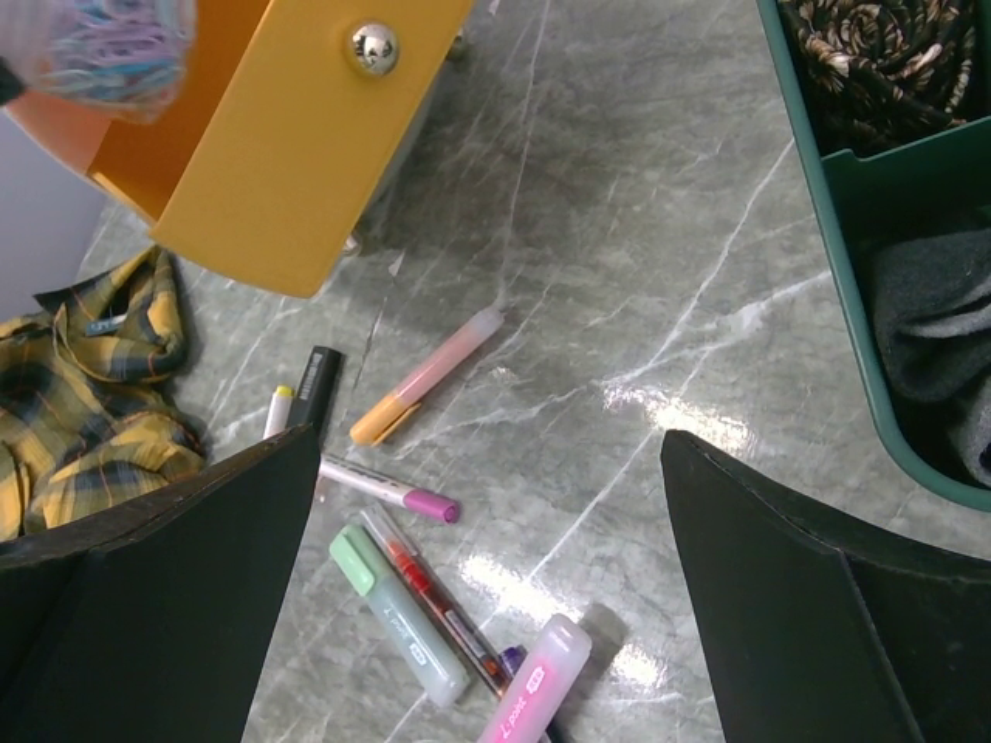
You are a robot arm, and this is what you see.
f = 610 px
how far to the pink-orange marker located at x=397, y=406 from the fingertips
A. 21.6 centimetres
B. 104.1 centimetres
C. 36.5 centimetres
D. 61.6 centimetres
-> A
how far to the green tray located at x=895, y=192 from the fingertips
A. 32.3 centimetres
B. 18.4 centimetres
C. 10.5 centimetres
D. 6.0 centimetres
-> B
